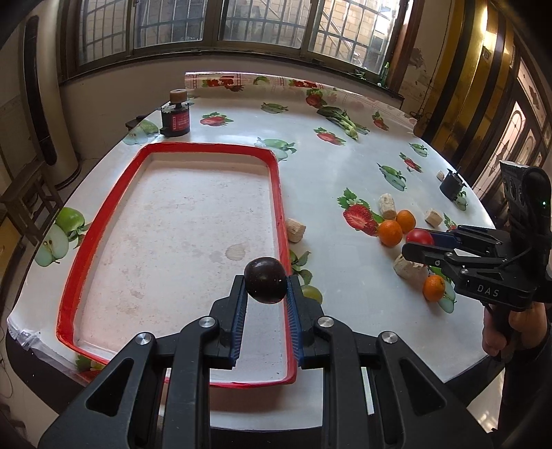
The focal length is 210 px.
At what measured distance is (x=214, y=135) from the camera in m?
0.38

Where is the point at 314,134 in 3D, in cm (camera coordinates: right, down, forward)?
(11.2, -20.9, 44.5)

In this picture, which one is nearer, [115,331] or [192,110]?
[115,331]

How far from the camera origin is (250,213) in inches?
9.97

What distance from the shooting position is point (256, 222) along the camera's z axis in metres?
0.25

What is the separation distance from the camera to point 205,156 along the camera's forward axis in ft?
1.01

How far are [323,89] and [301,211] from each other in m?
0.55

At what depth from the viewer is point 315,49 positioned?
107.4 cm

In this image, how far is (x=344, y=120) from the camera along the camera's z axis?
1.681ft

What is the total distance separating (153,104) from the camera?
1.19 meters

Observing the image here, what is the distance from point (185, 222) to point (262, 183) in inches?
4.77

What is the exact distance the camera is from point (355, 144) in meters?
0.46

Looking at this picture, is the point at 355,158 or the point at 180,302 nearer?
the point at 180,302

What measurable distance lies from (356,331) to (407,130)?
84.6cm

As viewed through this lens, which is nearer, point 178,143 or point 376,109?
point 178,143

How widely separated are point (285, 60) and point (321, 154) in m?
1.09

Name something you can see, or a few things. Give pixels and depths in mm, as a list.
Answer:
- red-rimmed tray (132, 213): 225 mm
- dark plum (265, 280): 107 mm

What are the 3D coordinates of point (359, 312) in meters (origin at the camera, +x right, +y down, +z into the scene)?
(0.097, 0.088, 0.190)
